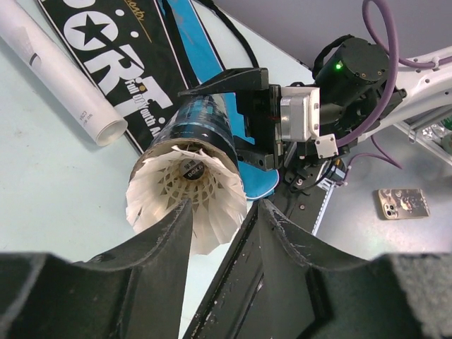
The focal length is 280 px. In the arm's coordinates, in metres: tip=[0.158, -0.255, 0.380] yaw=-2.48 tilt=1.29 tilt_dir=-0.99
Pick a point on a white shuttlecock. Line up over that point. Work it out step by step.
White shuttlecock: at (176, 176)
Going straight down, the gripper lands at: (215, 214)
Gap right in the picture ≈ -0.023 m
Gap up in the picture ≈ 0.028 m
Picture right, in the arm's axes = (cos(yaw), sin(yaw)) = (cos(-2.48), sin(-2.48)) = (-0.789, -0.614)
Picture up, in the arm's axes = (-sin(yaw), cos(yaw)) = (0.614, -0.789)
Move = gap right × picture right + gap up × picture up = -0.023 × (-0.789, -0.614) + 0.028 × (0.614, -0.789) = (0.035, -0.008) m
New position = tip + move = (0.158, -0.255) + (0.035, -0.008) = (0.193, -0.263) m
Distance to move = √(0.035² + (-0.008)²) = 0.036 m
Lined up to begin with (within 0.02 m)? 0.036 ≥ 0.02, so no
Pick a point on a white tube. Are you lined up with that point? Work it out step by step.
White tube: at (82, 99)
Going straight down, the gripper lands at: (215, 214)
Gap right in the picture ≈ -0.174 m
Gap up in the picture ≈ 0.261 m
Picture right, in the arm's axes = (cos(yaw), sin(yaw)) = (cos(-2.48), sin(-2.48)) = (-0.789, -0.614)
Picture up, in the arm's axes = (-sin(yaw), cos(yaw)) = (0.614, -0.789)
Move = gap right × picture right + gap up × picture up = -0.174 × (-0.789, -0.614) + 0.261 × (0.614, -0.789) = (0.298, -0.099) m
New position = tip + move = (0.158, -0.255) + (0.298, -0.099) = (0.456, -0.354) m
Distance to move = √(0.298² + (-0.099)²) = 0.314 m
Lined up (within 0.02 m)? 0.314 ≥ 0.02, so no
